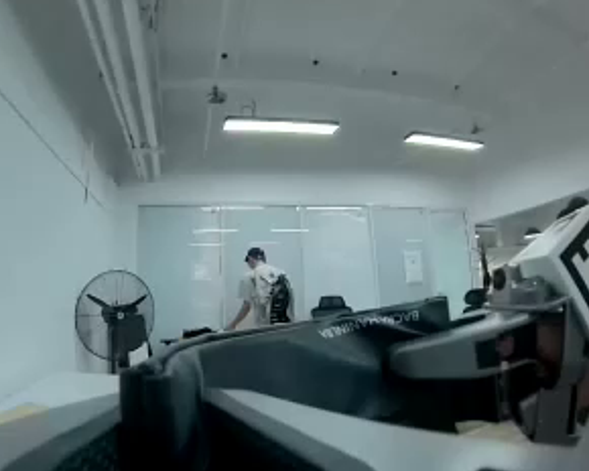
Can you measure the point at 415,106 to the point at 340,295 (m)?
=> About 2.92 m
Looking at this photo, what's the depth of the point at 195,21 (m)?
=> About 2.67 m
Calculate the distance from the point at 112,311 to the point at 195,21. Answer in m.
=> About 3.03 m
